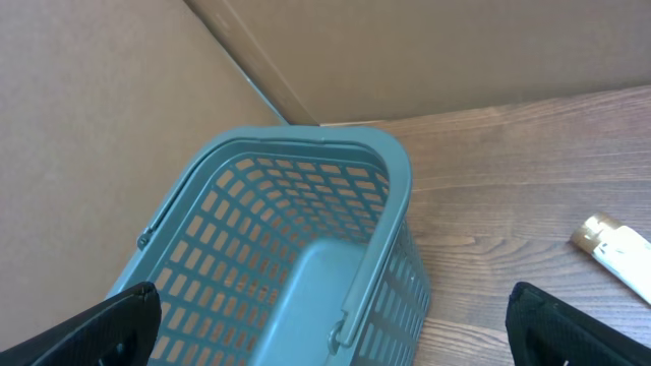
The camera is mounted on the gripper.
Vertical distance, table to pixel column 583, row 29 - 4 inches
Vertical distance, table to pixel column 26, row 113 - 16 inches
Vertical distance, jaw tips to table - 16 inches
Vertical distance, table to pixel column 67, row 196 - 12 inches
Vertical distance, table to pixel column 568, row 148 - 0 inches
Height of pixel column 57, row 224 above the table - 12 inches
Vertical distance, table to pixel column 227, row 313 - 5 inches
